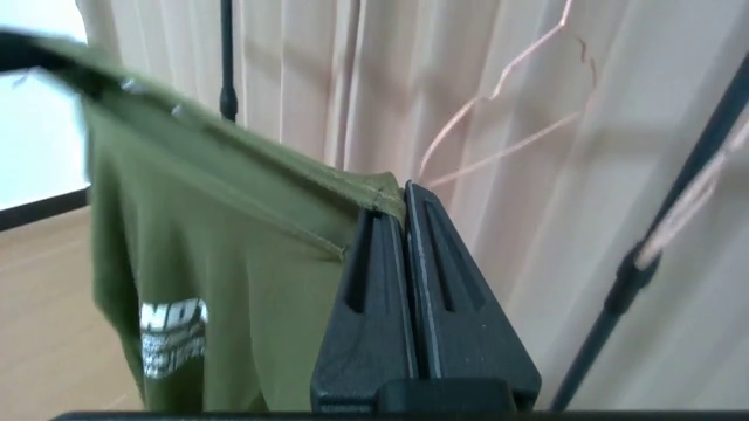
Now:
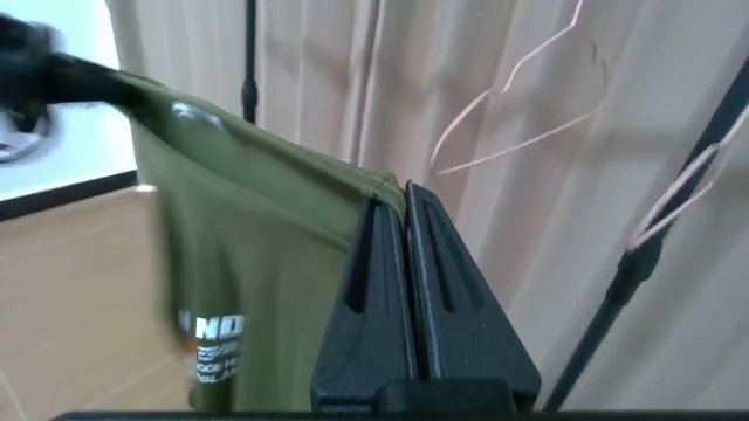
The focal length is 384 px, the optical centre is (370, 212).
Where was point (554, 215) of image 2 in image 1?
[546, 217]
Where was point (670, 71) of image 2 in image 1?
[660, 68]
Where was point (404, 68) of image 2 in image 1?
[388, 70]
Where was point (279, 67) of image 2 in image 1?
[259, 72]
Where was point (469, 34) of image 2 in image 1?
[454, 34]
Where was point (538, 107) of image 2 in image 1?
[527, 107]
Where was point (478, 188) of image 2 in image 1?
[468, 192]
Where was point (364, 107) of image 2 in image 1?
[348, 111]
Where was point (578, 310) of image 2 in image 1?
[574, 313]
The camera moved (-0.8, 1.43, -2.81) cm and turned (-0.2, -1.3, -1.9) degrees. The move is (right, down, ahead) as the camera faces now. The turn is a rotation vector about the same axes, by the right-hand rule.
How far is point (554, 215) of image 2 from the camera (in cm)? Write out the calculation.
Match in image 1: (546, 217)
Lens distortion: small
Without the rotation = (546, 217) rotated by (0.2, 1.3, 1.9) degrees = (556, 222)
Shift in y = 222 − 215 = 7 px, too small to triangulate
Depth ≈ 79.0 cm
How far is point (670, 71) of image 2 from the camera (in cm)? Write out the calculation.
Match in image 1: (660, 68)
Lens distortion: small
Without the rotation = (660, 68) rotated by (0.2, 1.3, 1.9) degrees = (679, 74)
Shift in x = 679 − 670 = 9 px, too small to triangulate
Depth ≈ 59.7 cm
